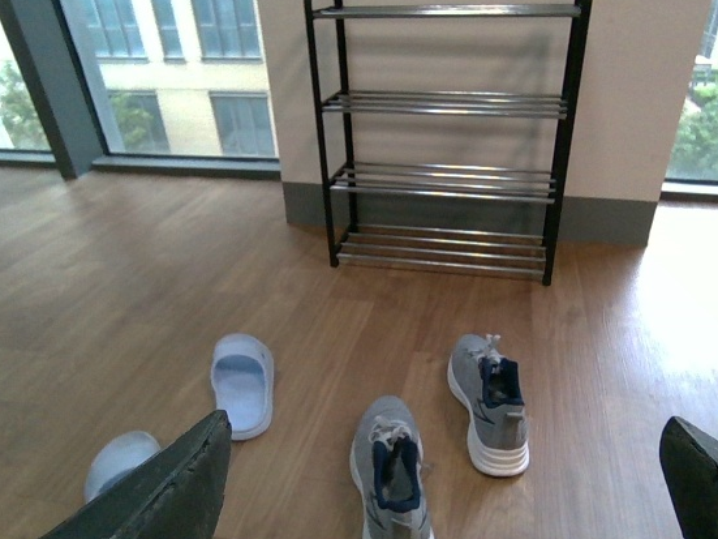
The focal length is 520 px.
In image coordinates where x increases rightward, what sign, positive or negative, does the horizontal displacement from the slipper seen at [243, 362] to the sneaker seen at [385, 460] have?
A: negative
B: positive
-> B
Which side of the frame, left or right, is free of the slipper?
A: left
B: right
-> B
